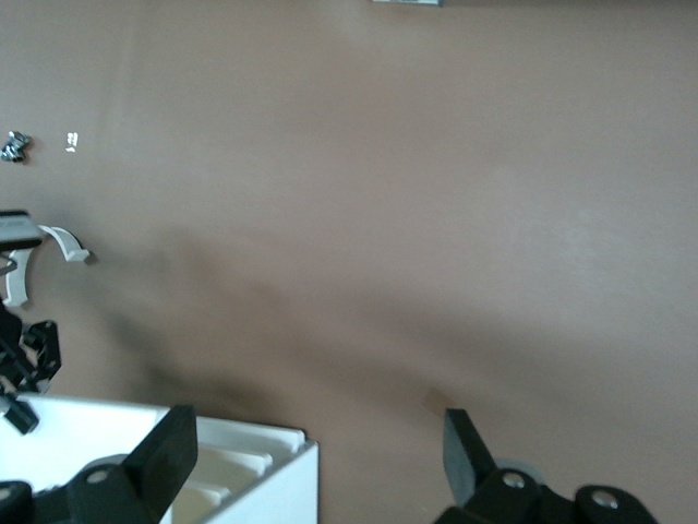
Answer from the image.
> Quick sanity check: the cabinet at (273, 469) more than 100 centimetres out from the camera?
nope
> Next: depth of pixel (185, 408) minus depth of pixel (117, 508). Roughly is fine. Write numbers in words.
five centimetres
> Need to know the nearer one: pixel (540, 428) or pixel (402, 153).
pixel (540, 428)
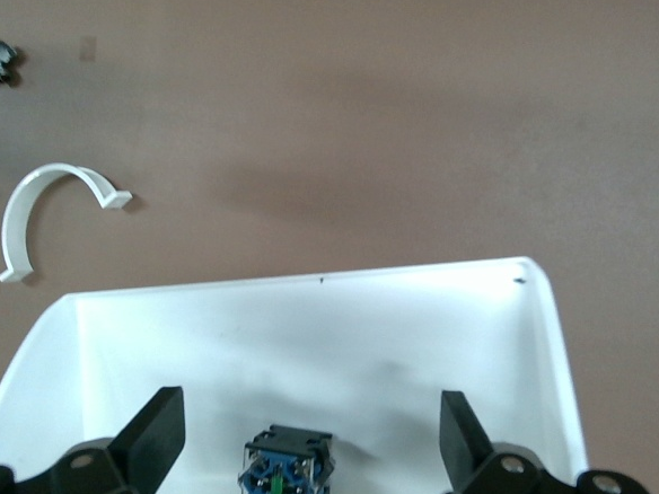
> Quick sanity check: pixel (86, 21) more than 29 centimetres out from the camera?
yep
> Next: depth of pixel (38, 271) minus depth of pixel (183, 309). Roughly is fine. Write numbers in words.
thirty-one centimetres
> Need to know the nearer one: the button at (283, 473) or pixel (31, 218).
the button at (283, 473)
